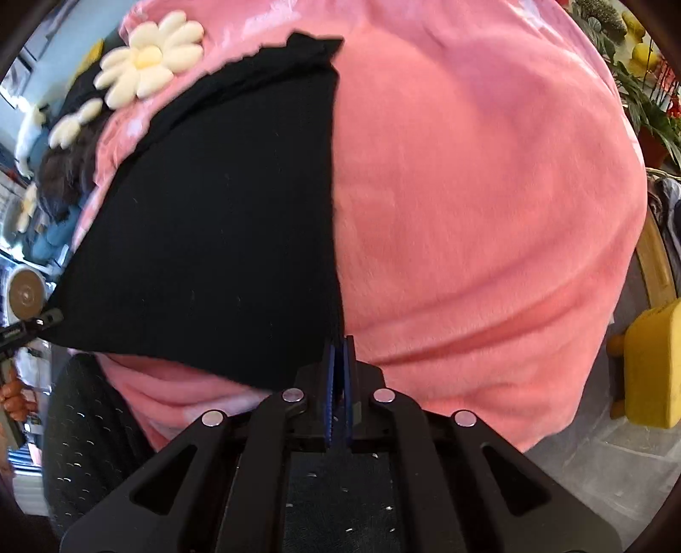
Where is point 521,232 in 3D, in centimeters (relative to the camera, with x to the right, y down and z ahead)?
(13.3, -3.2, 15.7)

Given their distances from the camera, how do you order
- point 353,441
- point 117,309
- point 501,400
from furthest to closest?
point 117,309
point 501,400
point 353,441

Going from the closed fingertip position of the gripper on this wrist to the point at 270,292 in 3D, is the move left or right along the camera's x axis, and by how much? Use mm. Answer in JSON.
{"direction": "left", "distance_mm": 48}

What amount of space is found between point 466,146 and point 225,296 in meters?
0.229

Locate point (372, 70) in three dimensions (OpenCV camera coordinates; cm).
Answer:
(3.9, -24.3, 23.9)

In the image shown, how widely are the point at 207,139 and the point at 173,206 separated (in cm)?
8.9

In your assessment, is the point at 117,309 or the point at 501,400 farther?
the point at 117,309

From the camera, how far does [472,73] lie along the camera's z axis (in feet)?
0.748

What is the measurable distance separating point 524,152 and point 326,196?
18.7 cm

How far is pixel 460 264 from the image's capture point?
161 mm

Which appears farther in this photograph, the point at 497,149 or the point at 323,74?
the point at 323,74

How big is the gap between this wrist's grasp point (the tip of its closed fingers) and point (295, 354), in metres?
0.040

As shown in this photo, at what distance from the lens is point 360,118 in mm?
209

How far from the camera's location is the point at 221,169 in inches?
8.38

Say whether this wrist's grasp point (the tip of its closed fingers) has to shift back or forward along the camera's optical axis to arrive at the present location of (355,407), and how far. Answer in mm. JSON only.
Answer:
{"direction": "back", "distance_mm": 54}

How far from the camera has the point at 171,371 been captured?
16.3cm

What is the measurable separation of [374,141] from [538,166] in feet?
0.496

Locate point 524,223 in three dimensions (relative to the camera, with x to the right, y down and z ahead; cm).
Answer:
(13.8, -3.9, 15.8)

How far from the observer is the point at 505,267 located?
153mm

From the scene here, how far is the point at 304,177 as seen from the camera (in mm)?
195

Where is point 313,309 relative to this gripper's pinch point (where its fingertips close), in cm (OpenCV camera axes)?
(-1.8, -1.6, 3.5)

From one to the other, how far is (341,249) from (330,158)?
0.081 meters

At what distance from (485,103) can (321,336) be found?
0.935 feet

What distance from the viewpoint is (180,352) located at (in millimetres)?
166

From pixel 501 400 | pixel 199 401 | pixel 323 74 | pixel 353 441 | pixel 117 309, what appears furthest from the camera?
pixel 323 74

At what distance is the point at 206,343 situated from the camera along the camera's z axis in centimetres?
16.6

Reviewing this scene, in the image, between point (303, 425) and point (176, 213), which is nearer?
point (303, 425)
